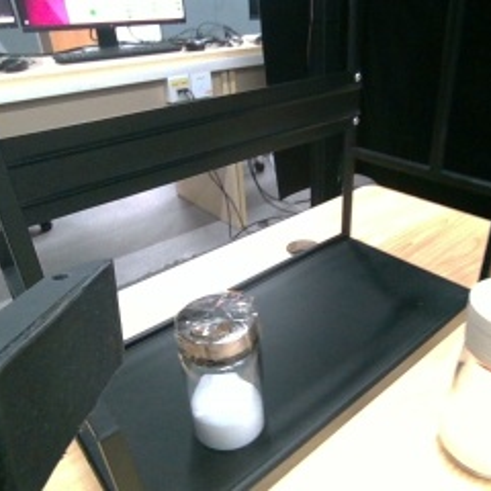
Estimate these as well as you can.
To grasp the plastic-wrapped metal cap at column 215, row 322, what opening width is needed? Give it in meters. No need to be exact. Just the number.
0.05
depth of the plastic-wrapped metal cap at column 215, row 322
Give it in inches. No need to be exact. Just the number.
11
